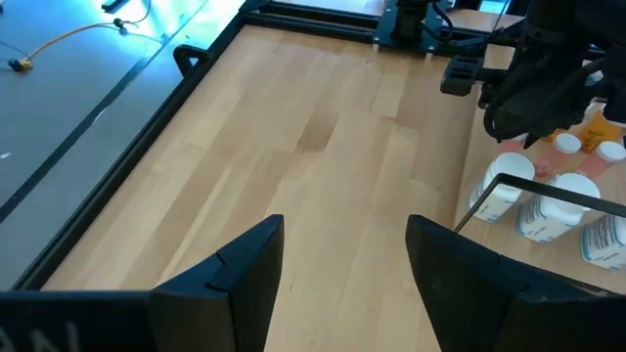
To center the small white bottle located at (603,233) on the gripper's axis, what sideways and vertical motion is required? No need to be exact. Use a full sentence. Aligning the claw with the small white bottle located at (603,233) in the tool frame takes 29 cm to the right and 11 cm down.
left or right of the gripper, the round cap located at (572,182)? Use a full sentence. With the gripper as reference, the round cap located at (572,182) sits to the right.
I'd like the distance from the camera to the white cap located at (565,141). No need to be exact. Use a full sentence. The z-distance from the camera to the white cap located at (565,141) is 37 cm.
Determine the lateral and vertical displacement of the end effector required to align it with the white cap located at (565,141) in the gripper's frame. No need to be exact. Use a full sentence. To center the white cap located at (565,141) on the tool axis, the gripper moves 29 cm to the right and 3 cm down.
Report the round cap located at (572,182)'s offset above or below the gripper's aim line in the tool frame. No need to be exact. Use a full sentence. The gripper's vertical error to the round cap located at (572,182), expressed in its own frame, is 6 cm down.
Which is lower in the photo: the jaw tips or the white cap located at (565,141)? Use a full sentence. In the photo, the jaw tips appear lower than the white cap located at (565,141).
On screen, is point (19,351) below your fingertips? Yes.
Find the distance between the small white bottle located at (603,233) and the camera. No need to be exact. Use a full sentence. From the lens, the small white bottle located at (603,233) is about 33 cm away.
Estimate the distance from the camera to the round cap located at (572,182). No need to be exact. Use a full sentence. By my estimate, the round cap located at (572,182) is 32 cm from the camera.
